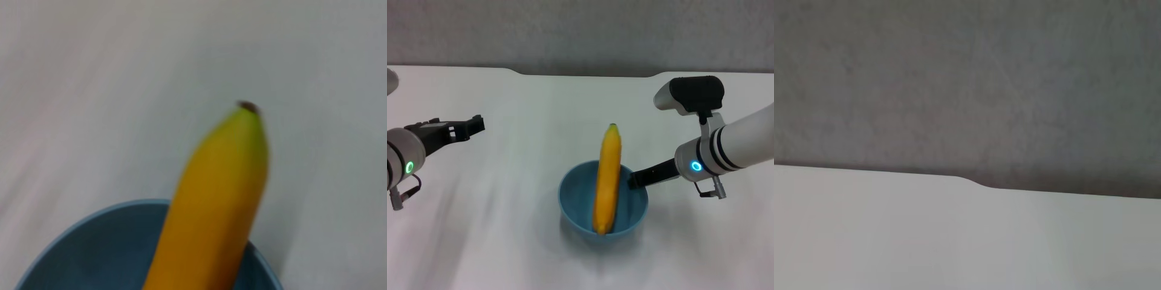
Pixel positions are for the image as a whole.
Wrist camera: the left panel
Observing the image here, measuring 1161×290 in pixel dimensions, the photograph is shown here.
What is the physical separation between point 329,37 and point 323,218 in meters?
0.160

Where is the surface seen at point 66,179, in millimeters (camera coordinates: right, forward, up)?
(-112, 313, -29)

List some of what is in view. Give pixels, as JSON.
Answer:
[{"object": "bowl", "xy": [91, 248]}, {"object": "banana", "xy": [217, 206]}]

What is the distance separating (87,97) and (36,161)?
0.077 m

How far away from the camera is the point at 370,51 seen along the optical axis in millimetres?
292

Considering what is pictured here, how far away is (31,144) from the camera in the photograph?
347mm

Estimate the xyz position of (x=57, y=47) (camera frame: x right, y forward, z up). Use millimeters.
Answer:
(-157, 413, 111)

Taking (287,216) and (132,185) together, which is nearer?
(287,216)

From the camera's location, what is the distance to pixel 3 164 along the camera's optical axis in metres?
0.343

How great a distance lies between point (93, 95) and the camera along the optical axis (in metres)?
0.357

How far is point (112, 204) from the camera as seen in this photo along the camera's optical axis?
0.288 meters

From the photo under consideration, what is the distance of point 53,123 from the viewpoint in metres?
0.353

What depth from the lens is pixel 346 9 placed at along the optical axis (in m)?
0.321

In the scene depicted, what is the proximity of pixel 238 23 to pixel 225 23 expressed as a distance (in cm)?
1.3

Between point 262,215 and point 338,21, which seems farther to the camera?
point 338,21

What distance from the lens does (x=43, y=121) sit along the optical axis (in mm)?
358

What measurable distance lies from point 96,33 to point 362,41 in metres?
0.269
